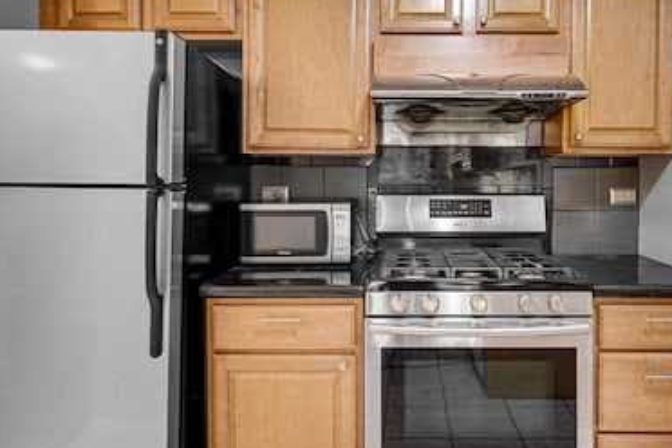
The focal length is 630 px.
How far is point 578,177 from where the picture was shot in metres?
2.73

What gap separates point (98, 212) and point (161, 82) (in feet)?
1.44

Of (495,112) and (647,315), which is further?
(495,112)

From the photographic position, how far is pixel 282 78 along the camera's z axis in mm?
2528

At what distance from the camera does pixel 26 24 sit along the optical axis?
2.60 meters

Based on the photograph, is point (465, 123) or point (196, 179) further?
point (465, 123)

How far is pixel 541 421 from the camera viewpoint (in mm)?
2104

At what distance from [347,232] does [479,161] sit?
68 cm

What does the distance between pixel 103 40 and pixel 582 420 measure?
196 cm

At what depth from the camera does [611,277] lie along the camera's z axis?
2213mm

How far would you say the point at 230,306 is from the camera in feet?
7.44

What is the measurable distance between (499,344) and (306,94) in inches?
47.9

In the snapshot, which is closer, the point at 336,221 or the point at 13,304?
the point at 13,304

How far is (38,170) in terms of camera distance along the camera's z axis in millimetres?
2052

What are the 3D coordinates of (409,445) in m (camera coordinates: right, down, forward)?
(0.26, 0.76, 2.18)

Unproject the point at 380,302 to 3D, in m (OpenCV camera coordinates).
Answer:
(0.16, 0.27, 2.16)

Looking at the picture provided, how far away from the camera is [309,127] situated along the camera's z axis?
8.30ft

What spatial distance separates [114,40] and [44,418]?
1.18 m

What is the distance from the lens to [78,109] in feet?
6.61

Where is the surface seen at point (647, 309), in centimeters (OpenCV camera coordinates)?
(107, 30, 206)

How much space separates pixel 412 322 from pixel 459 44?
1.12 meters
